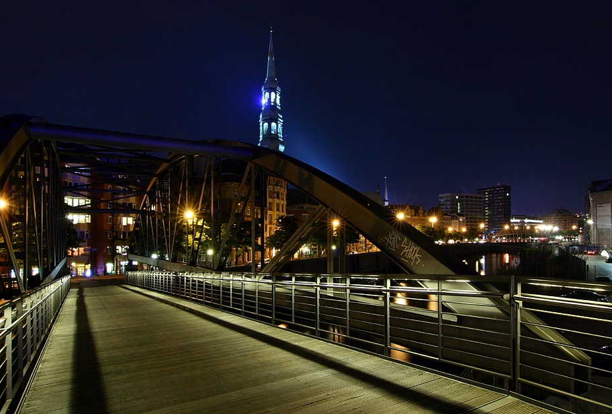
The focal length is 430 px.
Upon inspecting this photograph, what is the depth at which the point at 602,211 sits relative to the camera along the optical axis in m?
75.3

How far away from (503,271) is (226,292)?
41281 millimetres

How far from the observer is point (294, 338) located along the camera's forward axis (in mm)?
8007

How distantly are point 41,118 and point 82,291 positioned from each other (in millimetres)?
13947

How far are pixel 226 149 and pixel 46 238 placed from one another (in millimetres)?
9472

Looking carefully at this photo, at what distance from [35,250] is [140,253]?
30.3 meters

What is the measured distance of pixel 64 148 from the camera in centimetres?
2834

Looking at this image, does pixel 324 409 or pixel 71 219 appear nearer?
pixel 324 409

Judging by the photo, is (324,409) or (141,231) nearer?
(324,409)

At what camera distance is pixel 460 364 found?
4.97 m

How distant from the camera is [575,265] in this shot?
43.4 metres

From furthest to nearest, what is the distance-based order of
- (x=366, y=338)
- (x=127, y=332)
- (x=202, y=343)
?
(x=366, y=338)
(x=127, y=332)
(x=202, y=343)

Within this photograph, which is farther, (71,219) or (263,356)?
(71,219)

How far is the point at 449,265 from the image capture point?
9.51 meters

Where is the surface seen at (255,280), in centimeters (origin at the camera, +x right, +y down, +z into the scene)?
(-123, 179, 1058)

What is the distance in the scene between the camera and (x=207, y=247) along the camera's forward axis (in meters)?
50.9

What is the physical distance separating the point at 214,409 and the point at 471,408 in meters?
2.56

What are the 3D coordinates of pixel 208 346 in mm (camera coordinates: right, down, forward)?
(-1701, 2425, 7596)

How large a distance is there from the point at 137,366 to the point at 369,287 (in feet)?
11.9

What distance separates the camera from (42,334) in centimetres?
870

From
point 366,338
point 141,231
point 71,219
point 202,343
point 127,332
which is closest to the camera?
point 202,343

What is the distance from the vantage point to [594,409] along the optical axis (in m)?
11.6

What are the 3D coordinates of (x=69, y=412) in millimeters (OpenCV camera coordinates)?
(-2419, 2102, 4500)
